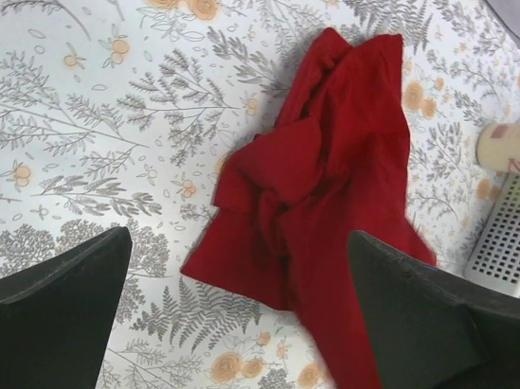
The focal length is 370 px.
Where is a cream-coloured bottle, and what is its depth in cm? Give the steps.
Position in the image: (516, 149)
Edges: (513, 124), (513, 172)
Size in the image = 172 − 124 = 48 px
True size ≈ 7.4 cm
Depth = focal length × true size / size in the image = 370 × 7.4 / 48 = 57.0 cm
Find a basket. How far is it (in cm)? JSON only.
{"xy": [511, 240], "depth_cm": 60.0}
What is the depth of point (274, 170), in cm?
37.5
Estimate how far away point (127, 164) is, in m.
0.335
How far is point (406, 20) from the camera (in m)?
0.468
